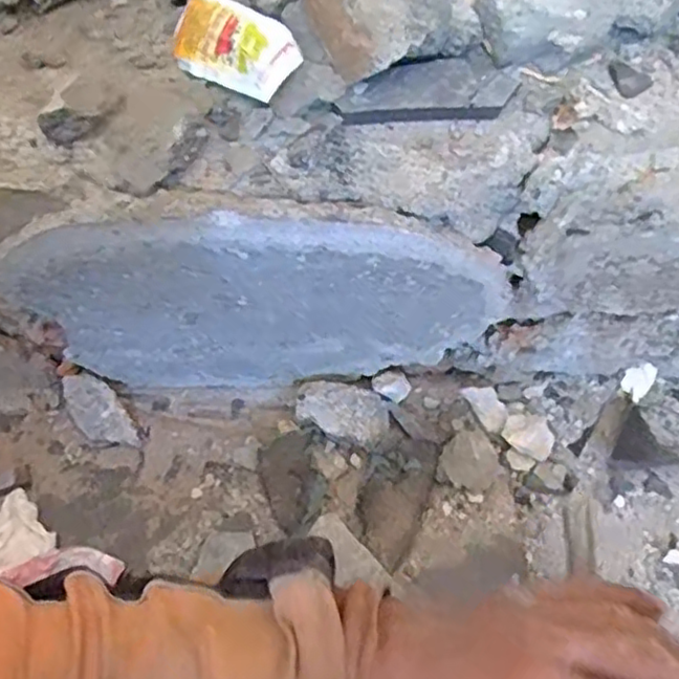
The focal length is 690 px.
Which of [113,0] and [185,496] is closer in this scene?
[113,0]

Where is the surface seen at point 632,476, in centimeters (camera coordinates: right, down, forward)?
(17.9, 8.3, 42.6)

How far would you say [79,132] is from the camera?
310 mm

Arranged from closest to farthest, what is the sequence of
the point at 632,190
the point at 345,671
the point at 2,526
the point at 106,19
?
the point at 345,671, the point at 632,190, the point at 106,19, the point at 2,526

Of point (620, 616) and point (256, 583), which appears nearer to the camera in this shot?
point (620, 616)

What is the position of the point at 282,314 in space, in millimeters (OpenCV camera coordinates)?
(-30, -13, 370)

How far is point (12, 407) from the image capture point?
0.434 metres

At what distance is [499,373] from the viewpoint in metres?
0.442

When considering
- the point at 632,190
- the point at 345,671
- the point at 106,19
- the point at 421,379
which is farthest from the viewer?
the point at 421,379

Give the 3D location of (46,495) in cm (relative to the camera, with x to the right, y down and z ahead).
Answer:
(-17.5, 9.3, 41.2)

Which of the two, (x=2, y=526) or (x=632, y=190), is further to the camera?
(x=2, y=526)

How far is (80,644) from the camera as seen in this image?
0.300 meters

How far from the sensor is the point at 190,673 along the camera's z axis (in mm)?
287

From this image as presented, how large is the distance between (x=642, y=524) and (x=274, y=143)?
0.303m

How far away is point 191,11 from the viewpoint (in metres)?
0.334

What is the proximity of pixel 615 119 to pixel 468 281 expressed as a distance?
0.098m

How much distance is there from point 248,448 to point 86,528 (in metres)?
0.104

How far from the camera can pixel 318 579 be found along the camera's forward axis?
11.36 inches

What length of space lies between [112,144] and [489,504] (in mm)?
282

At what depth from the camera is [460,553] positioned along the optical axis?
15.69 inches

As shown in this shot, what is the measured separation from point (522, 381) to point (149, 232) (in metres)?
0.252

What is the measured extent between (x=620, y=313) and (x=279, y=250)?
0.186m

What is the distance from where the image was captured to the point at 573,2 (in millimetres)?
322
